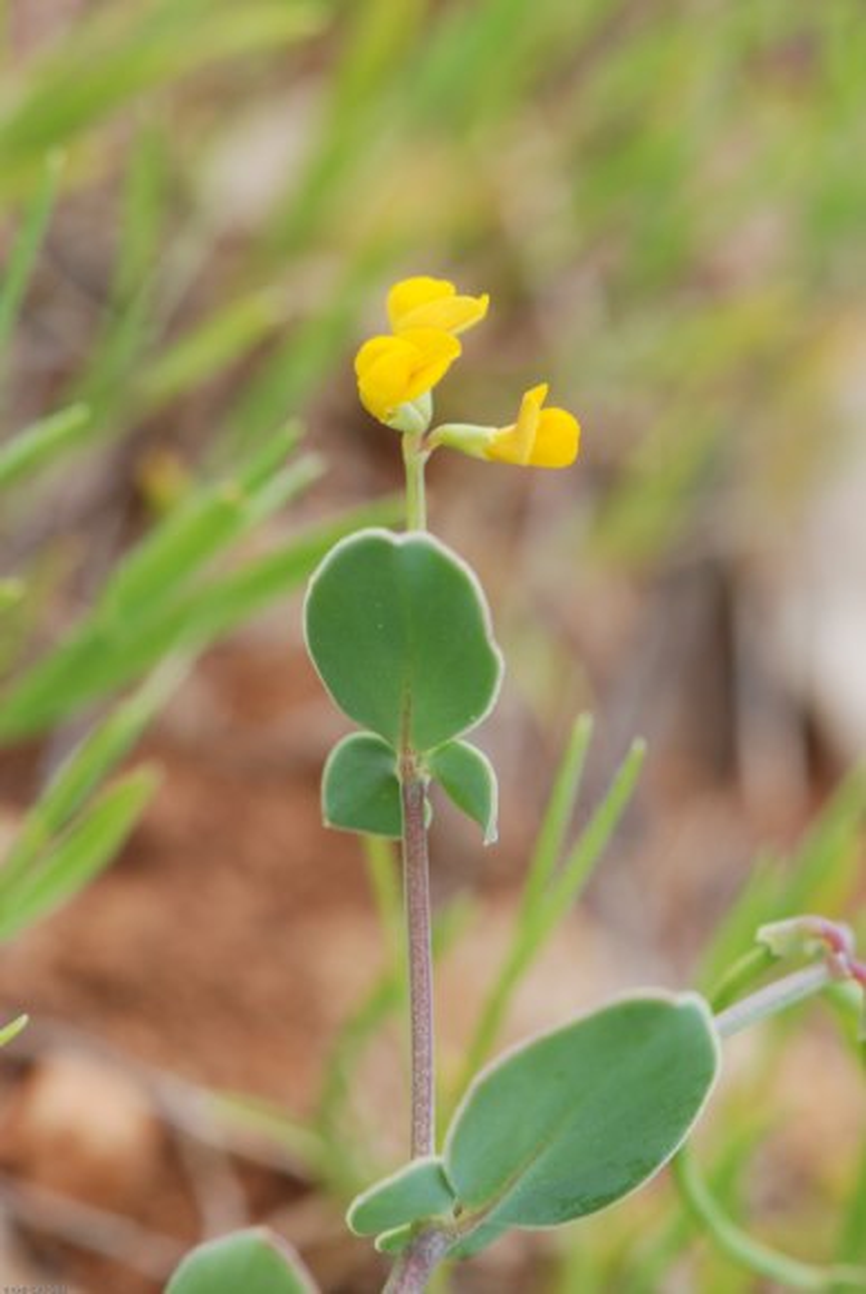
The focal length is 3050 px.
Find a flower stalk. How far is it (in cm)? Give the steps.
Pixel: (420, 967)
Edge pixels: (407, 761), (425, 1154)
Size in pixels = √((425 - 407)² + (1154 - 761)²) = 393 px
Physical size ≈ 3.1 cm
Distance from the camera = focal length × physical size / size in pixels = 3050 × 3.1 / 393 = 24.1 cm
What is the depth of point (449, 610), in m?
0.232
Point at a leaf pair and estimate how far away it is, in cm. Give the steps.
Pixel: (559, 1127)
Edge pixels: (380, 1239), (710, 1029)
Size in pixels = √((710 - 380)² + (1239 - 1029)²) = 391 px
Physical size ≈ 3.1 cm
Distance from the camera = focal length × physical size / size in pixels = 3050 × 3.1 / 391 = 24.2 cm
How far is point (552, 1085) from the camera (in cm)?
23.8
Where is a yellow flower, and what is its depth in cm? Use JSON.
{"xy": [402, 369], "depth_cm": 23.5}
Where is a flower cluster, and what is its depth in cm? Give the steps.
Pixel: (431, 360)
Edge pixels: (389, 320), (568, 465)
Size in pixels = √((568 - 389)² + (465 - 320)²) = 230 px
Physical size ≈ 1.8 cm
Distance from the camera = focal length × physical size / size in pixels = 3050 × 1.8 / 230 = 23.9 cm
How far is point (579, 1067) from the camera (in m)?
0.237
